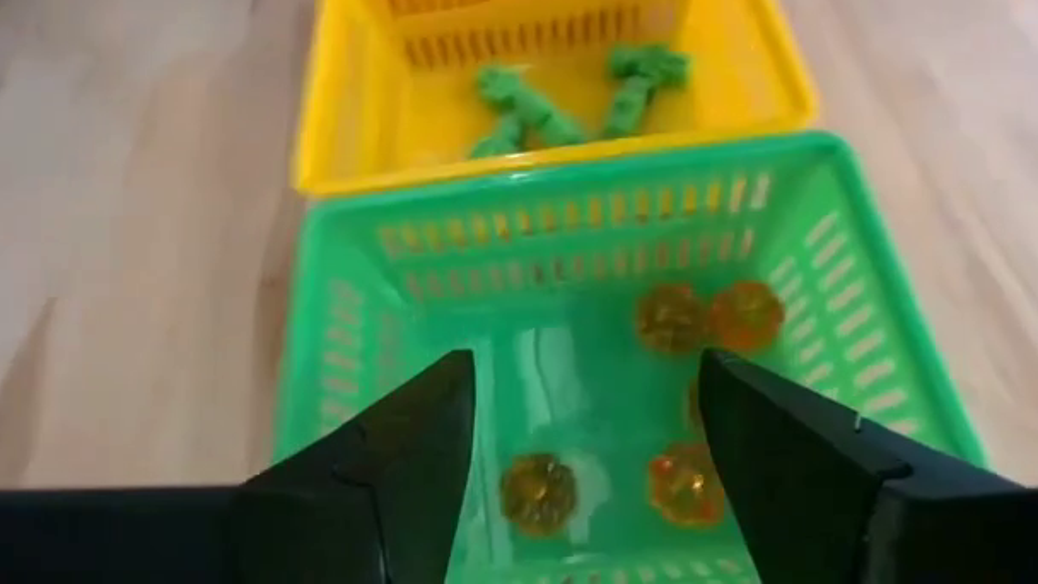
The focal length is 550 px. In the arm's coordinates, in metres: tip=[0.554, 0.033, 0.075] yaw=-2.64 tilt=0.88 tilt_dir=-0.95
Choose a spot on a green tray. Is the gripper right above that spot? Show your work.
Green tray: at (344, 395)
Where the gripper would land: (608, 448)
Error right in the picture: about -0.072 m
Error up in the picture: about 0.009 m
Picture right, in the arm's axes = (cos(yaw), sin(yaw)) = (cos(-2.64), sin(-2.64)) = (-0.877, -0.481)
Picture up, in the arm's axes = (-sin(yaw), cos(yaw)) = (0.481, -0.877)
Move = error right * picture right + error up * picture up = -0.072 * (-0.877, -0.481) + 0.009 * (0.481, -0.877) = (0.067, 0.027) m
New position = tip + move = (0.554, 0.033) + (0.067, 0.027) = (0.621, 0.060) m
Length of the move = sqrt(0.067^2 + 0.027^2) = 0.072 m
Lined up (within 0.02 m)? 0.072 >= 0.02, so no
